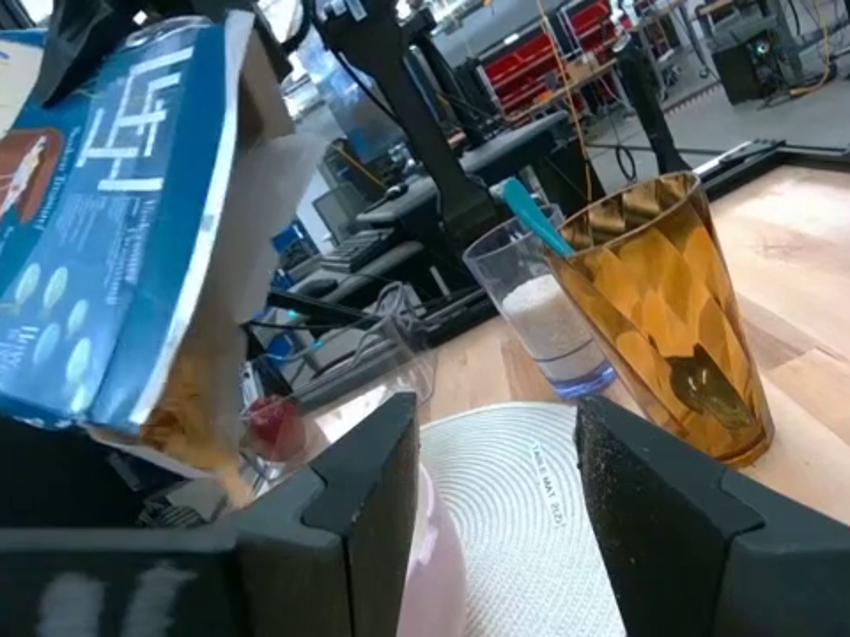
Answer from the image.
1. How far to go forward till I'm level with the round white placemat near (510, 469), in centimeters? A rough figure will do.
28 centimeters in the pointing direction.
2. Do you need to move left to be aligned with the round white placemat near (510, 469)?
No
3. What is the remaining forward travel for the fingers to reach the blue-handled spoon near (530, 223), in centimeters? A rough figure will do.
I'd say 23 centimeters.
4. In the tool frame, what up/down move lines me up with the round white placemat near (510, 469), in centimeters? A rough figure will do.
You'd move 20 centimeters down.
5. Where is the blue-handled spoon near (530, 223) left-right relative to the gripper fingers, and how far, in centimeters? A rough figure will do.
Close to 3 centimeters right.
